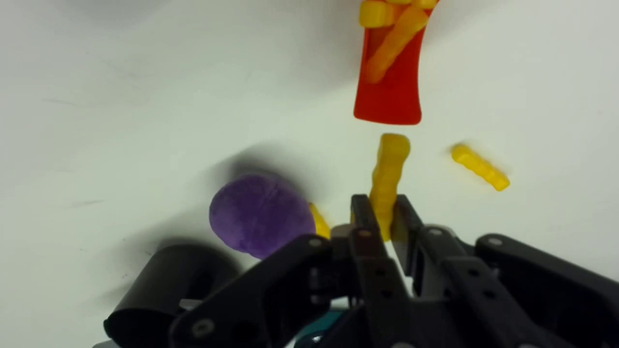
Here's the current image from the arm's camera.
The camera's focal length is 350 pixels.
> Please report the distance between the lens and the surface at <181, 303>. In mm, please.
301 mm
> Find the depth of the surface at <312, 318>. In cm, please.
11.9 cm
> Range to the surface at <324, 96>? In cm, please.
26.5 cm
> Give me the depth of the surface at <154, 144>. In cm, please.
30.1 cm
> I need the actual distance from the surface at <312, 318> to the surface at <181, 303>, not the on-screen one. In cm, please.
22.1 cm
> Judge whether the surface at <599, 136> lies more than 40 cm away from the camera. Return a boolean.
false
